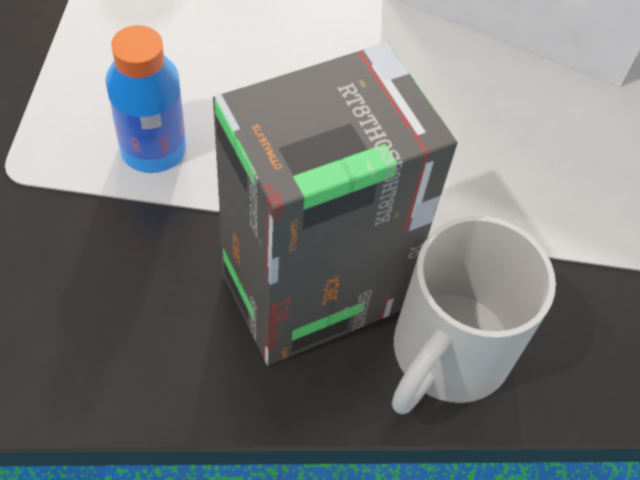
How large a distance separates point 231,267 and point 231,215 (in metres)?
0.060

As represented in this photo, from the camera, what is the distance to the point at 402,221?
44.2 cm

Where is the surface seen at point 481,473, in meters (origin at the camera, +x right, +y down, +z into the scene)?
(0.209, 0.303, 1.138)

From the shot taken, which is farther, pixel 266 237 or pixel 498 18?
pixel 498 18

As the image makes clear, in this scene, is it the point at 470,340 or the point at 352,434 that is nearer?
the point at 470,340

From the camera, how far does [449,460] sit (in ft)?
1.697

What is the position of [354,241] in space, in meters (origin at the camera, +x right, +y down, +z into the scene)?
(0.017, 0.001, 0.436)

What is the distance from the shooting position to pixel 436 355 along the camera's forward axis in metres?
0.445

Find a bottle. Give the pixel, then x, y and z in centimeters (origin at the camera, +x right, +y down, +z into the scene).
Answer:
(145, 101), at (-10.5, -8.3, 52.6)

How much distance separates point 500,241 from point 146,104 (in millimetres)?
224

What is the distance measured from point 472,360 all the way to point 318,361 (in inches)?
3.96

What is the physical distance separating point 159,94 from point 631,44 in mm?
333

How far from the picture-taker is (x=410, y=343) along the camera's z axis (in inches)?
19.42

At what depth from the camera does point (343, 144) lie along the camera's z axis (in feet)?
1.298

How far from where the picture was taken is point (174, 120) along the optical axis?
1.816 ft

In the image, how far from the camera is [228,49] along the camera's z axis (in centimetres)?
64.7

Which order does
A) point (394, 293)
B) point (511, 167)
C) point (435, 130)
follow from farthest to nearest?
point (511, 167) → point (394, 293) → point (435, 130)

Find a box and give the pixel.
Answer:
(326, 195)

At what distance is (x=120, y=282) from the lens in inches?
21.32
